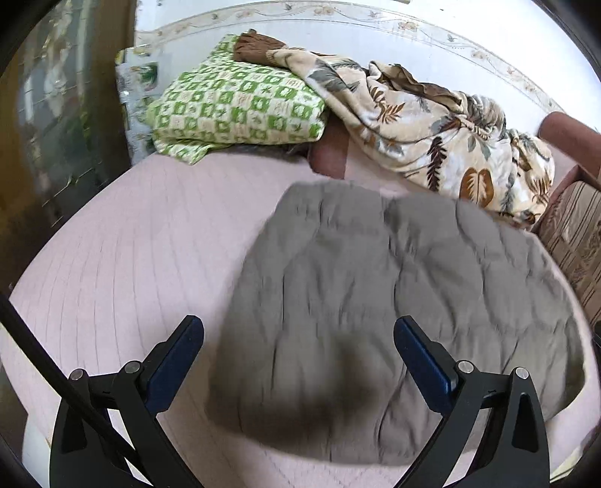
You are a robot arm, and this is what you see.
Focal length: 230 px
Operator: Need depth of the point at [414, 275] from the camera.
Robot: approximately 7.4 inches
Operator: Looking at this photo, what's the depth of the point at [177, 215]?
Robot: approximately 14.6 inches
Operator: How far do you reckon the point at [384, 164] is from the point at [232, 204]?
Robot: approximately 14.7 inches
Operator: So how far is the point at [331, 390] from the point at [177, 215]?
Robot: approximately 14.7 inches
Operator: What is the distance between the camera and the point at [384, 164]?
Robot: approximately 20.4 inches
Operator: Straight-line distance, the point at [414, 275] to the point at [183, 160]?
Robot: approximately 23.5 inches
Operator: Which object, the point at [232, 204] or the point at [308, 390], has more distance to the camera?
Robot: the point at [232, 204]
